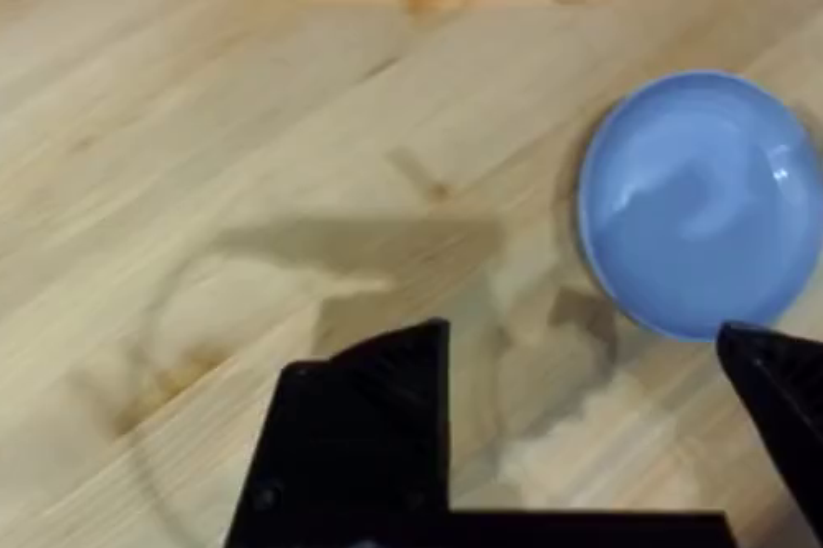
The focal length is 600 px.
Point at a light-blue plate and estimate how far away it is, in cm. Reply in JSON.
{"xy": [702, 213], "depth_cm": 41.3}
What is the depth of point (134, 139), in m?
0.350
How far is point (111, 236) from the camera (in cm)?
34.6
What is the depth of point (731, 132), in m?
0.412
